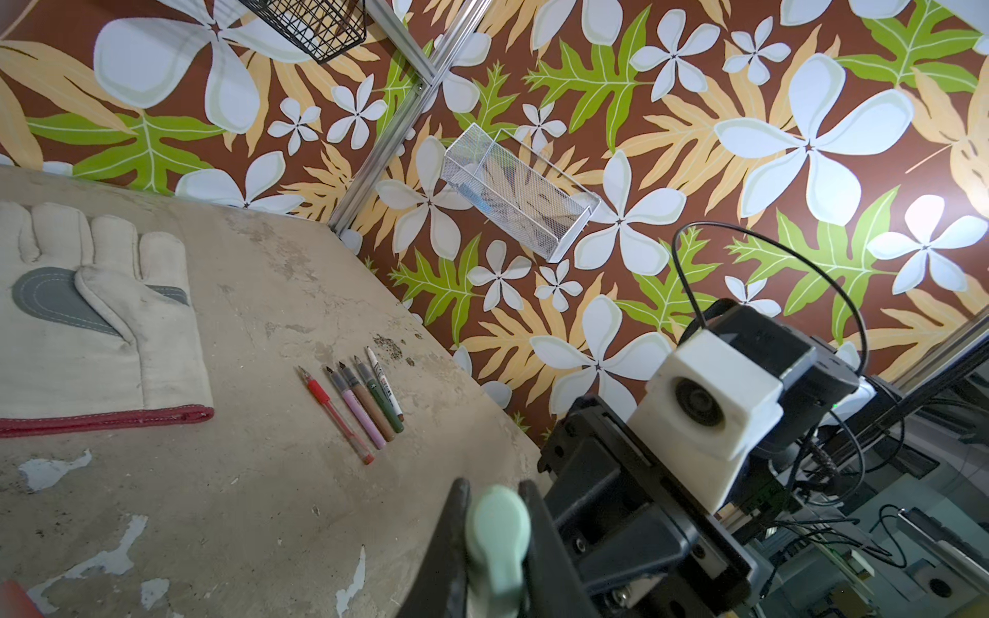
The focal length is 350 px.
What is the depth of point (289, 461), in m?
0.323
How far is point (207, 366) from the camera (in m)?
0.336
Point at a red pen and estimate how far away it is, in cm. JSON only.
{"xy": [314, 387], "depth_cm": 39.9}
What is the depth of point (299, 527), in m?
0.288
